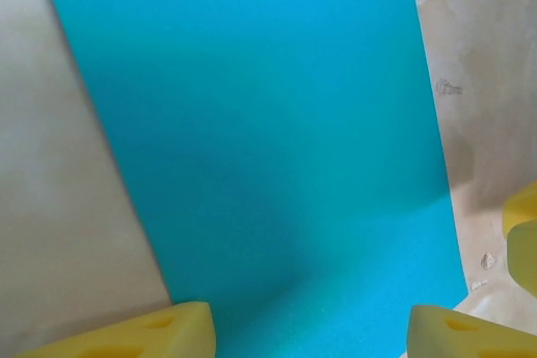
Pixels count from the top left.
In the eye-in-hand camera, the up/down gap between the gripper's aim and the teal paper at pixel (x=248, y=53) is 5.6 centimetres up.
The arm's lateral step to align the jaws with the teal paper at pixel (x=248, y=53) is 1.4 centimetres left.
The remaining forward travel before the fingers are even with the teal paper at pixel (x=248, y=53) is 2.8 centimetres.
